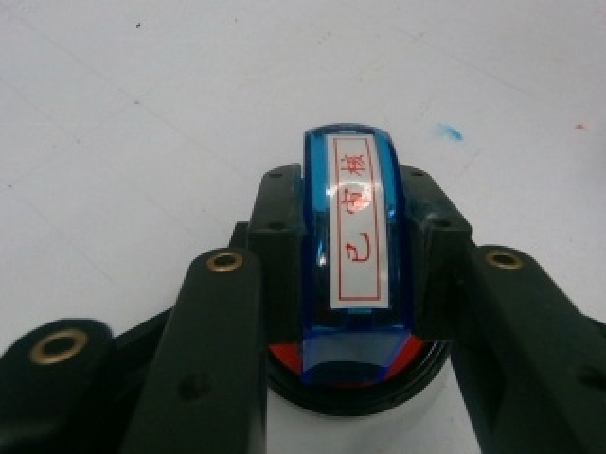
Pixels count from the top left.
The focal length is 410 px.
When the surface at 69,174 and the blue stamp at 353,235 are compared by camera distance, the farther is the surface at 69,174.
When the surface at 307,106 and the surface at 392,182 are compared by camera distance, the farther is the surface at 307,106.
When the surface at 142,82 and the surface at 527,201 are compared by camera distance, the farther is the surface at 142,82.
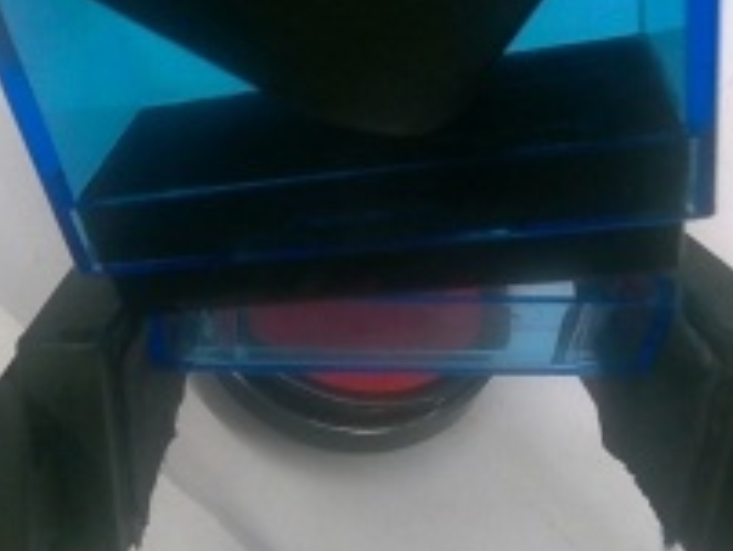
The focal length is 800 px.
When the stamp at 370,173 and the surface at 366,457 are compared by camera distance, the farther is the surface at 366,457.
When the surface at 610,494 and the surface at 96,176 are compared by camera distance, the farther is the surface at 610,494.
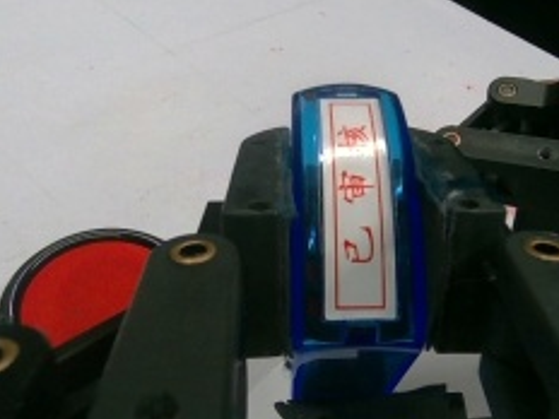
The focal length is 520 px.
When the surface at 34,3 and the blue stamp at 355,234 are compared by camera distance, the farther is the surface at 34,3.
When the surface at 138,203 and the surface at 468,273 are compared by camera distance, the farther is the surface at 138,203.
